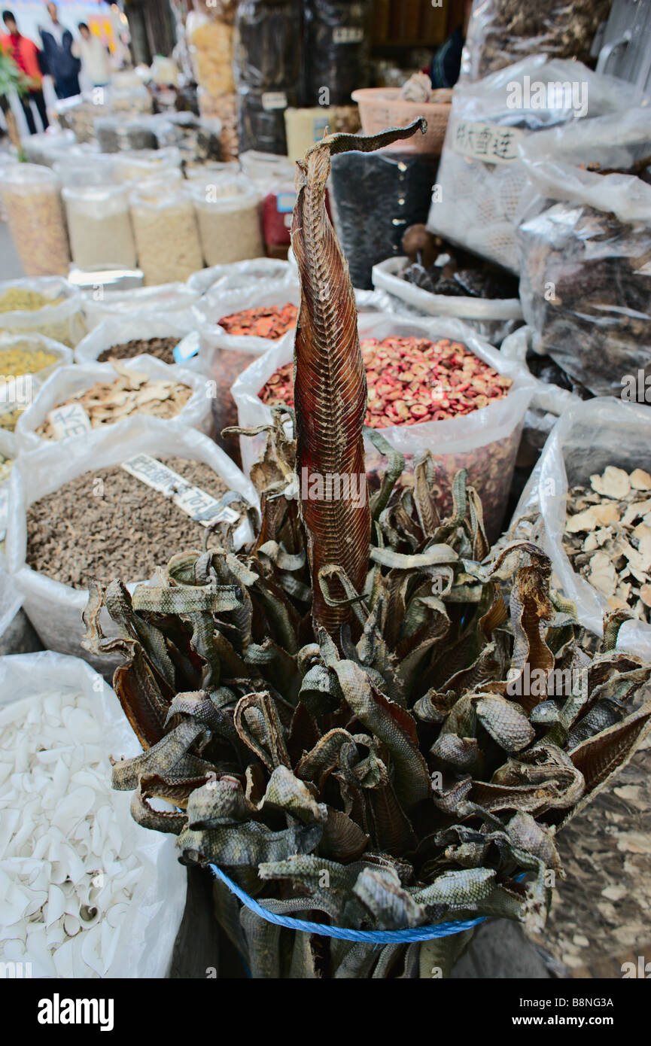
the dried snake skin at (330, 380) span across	67 mm
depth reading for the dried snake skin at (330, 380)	732 mm
